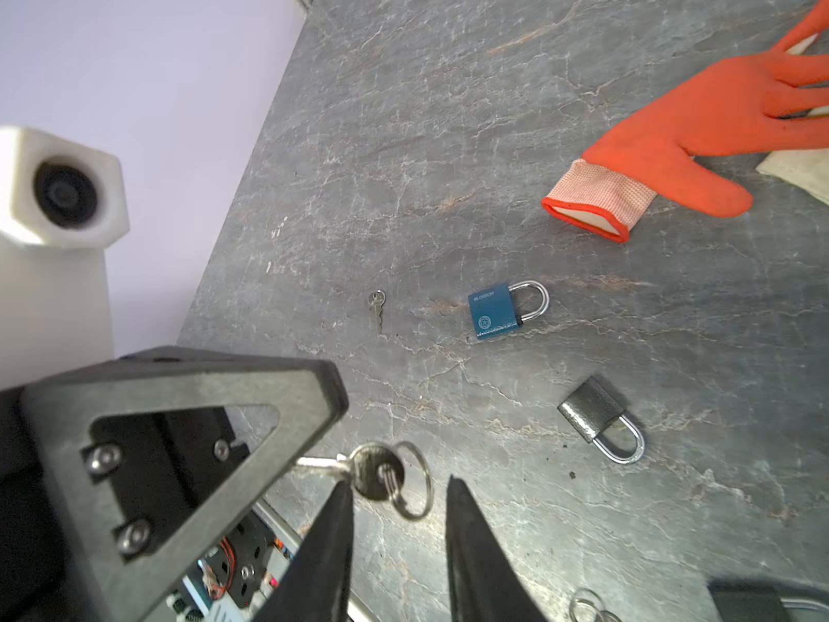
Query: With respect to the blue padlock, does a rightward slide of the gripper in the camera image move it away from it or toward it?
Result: toward it
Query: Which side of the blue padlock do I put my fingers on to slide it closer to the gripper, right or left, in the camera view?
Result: right
